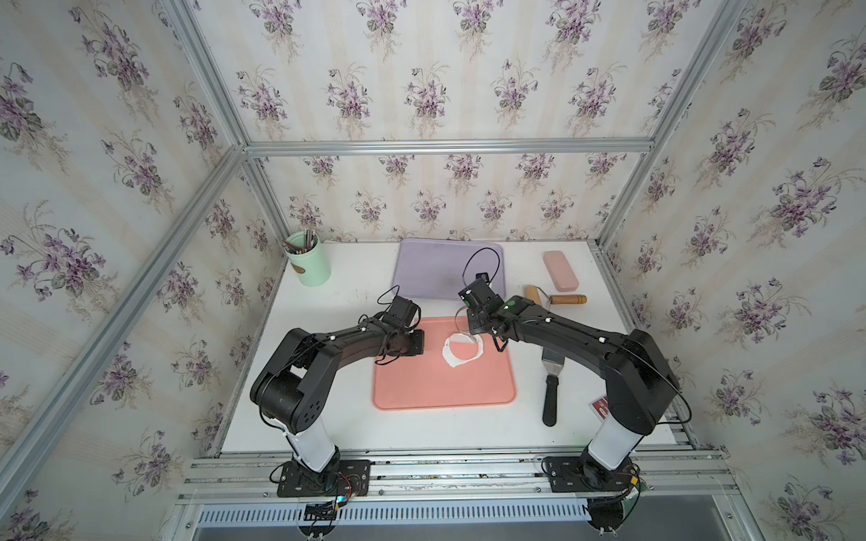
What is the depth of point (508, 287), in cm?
110.1
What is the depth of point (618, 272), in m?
1.198
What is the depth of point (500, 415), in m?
0.840
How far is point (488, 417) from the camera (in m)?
0.837
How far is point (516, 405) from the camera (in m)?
0.857
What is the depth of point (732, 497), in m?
0.733
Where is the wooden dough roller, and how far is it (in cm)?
(555, 298), 103.9 cm
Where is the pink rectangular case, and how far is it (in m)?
(563, 277), 1.108 m
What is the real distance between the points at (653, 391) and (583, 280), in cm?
68.9
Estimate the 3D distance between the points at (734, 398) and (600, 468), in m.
0.393
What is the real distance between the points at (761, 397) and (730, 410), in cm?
8.4
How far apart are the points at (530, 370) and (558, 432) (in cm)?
16.2
